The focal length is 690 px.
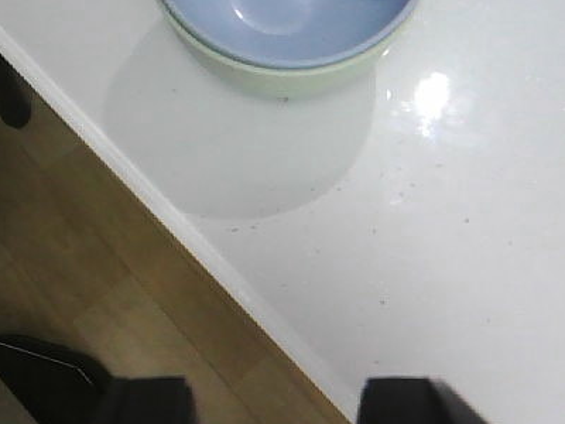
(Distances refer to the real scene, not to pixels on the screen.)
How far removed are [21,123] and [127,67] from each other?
92.9 centimetres

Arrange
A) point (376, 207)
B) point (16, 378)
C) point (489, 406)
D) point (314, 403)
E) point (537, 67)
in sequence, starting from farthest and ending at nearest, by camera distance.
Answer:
point (314, 403)
point (16, 378)
point (537, 67)
point (376, 207)
point (489, 406)

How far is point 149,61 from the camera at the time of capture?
0.38m

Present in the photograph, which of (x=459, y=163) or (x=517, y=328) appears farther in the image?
(x=459, y=163)

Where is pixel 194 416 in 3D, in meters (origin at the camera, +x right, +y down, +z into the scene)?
(-0.013, 0.031, 0.103)

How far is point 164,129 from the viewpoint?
0.37m

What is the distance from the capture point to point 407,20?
0.33 meters

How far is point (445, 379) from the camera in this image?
1.062ft

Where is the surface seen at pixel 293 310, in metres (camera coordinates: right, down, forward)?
(0.005, 0.047, 0.333)

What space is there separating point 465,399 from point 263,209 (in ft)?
0.43

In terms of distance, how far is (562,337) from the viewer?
1.092 feet

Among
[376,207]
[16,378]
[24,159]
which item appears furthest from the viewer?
[24,159]

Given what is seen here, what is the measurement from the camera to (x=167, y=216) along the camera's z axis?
0.35 metres

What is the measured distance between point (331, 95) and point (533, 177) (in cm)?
11.2

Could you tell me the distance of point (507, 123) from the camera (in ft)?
1.23

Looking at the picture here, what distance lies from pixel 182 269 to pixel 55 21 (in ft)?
2.59

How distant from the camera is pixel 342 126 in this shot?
371mm

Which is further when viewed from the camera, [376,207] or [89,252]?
[89,252]

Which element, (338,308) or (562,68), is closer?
(338,308)

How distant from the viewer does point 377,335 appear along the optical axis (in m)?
0.33

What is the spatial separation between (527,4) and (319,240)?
184mm

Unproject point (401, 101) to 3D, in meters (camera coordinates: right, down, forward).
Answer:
(0.064, -0.059, 0.378)

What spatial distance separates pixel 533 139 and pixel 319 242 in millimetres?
126
